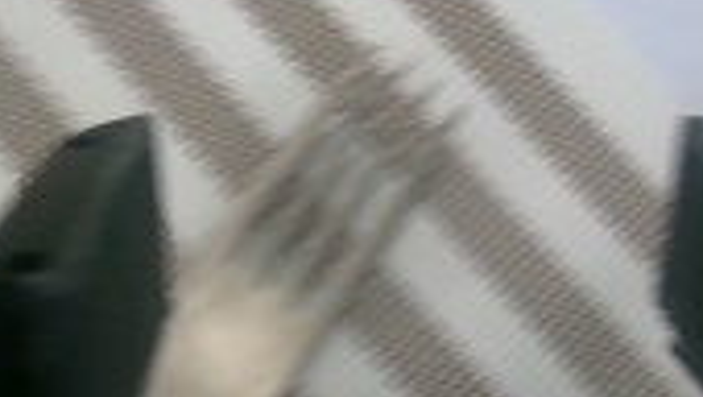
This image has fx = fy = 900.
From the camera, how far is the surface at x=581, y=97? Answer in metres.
0.156 metres
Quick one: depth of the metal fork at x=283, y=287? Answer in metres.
0.138 metres
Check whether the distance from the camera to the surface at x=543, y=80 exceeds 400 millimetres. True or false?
false
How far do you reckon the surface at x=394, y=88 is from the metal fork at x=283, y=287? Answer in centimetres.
3.9 centimetres
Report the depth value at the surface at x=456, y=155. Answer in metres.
0.150 metres
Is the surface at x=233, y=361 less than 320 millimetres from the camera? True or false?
true
